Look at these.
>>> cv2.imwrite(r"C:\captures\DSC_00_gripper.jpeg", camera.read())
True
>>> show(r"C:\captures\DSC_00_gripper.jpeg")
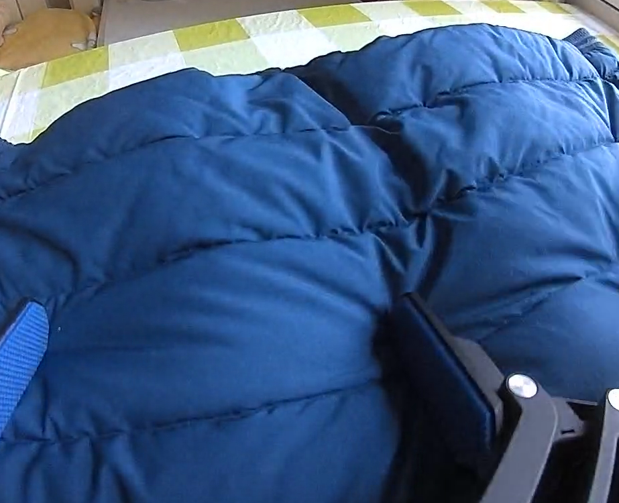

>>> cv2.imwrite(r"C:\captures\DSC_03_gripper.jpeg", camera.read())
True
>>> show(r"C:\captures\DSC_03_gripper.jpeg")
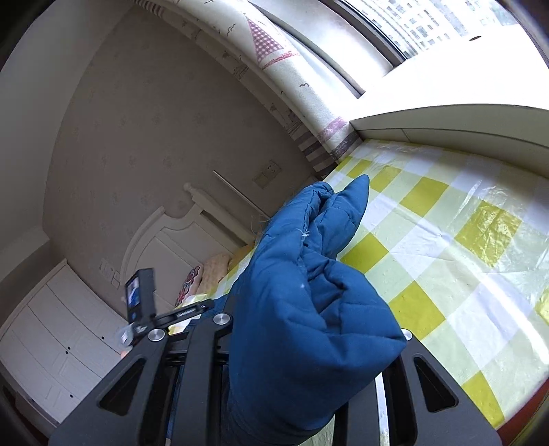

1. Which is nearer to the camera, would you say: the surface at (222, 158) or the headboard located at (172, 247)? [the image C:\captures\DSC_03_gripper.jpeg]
surface at (222, 158)
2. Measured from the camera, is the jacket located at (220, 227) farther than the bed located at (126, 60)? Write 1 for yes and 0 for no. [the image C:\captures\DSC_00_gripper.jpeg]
0
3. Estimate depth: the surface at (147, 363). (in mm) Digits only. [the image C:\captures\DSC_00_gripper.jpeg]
102
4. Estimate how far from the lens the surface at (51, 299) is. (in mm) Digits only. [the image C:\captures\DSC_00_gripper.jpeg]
110
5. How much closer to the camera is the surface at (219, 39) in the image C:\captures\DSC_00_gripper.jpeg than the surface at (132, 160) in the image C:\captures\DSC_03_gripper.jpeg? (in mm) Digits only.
936
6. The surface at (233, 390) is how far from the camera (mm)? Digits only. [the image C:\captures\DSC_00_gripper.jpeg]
101
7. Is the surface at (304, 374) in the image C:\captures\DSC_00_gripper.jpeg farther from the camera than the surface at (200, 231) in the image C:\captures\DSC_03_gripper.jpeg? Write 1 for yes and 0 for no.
0
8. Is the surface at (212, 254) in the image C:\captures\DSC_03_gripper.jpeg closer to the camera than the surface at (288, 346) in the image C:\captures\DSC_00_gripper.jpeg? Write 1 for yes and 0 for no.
0
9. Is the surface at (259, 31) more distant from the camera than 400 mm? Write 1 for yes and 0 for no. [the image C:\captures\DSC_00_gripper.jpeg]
0
